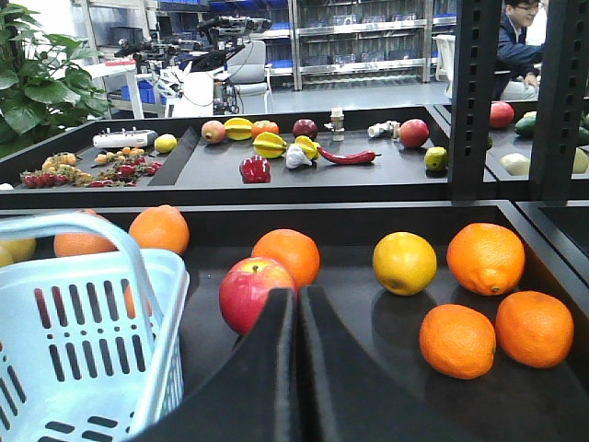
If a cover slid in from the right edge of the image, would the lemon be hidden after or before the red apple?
before
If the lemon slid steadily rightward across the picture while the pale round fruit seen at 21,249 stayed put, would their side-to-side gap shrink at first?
no
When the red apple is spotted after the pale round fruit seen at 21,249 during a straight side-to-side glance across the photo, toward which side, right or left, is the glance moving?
right
